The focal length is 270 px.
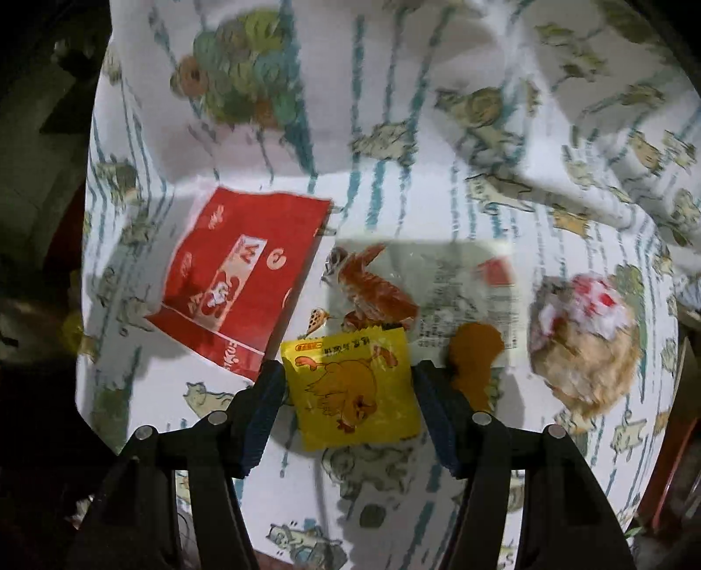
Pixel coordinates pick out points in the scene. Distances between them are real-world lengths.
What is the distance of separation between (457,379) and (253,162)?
0.18 m

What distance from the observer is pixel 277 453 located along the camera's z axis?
0.12 m

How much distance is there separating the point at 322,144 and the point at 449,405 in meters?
0.15

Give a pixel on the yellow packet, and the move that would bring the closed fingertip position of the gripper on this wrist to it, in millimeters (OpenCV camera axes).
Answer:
(355, 388), offset (1, 6, -11)

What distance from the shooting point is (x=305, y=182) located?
16.9cm

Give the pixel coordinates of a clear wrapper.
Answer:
[420,289]

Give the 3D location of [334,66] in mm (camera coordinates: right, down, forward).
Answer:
(-7, -104, 90)

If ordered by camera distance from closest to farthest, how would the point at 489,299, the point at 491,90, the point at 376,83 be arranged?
the point at 491,90
the point at 376,83
the point at 489,299

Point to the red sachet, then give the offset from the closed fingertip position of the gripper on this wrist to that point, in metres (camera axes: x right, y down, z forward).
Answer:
(238,280), offset (-0.064, -0.045, 0.013)

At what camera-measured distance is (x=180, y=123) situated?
4.36 inches

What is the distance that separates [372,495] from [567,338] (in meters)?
0.12

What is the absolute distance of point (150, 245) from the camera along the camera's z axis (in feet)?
0.56

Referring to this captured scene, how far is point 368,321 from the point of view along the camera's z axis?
0.420 feet

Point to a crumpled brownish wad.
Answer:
[583, 337]

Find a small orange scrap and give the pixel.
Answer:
(475, 355)

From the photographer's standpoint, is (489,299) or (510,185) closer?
(489,299)

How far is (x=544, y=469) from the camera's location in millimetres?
48

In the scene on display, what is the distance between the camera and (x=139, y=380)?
5.48 inches

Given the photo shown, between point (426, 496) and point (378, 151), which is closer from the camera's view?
point (426, 496)

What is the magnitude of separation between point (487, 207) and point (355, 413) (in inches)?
5.78

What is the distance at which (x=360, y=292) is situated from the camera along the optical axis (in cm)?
13.3

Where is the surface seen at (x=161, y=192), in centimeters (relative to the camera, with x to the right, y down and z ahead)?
(-16.6, -9.0, 18.1)

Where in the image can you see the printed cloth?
[394, 201]
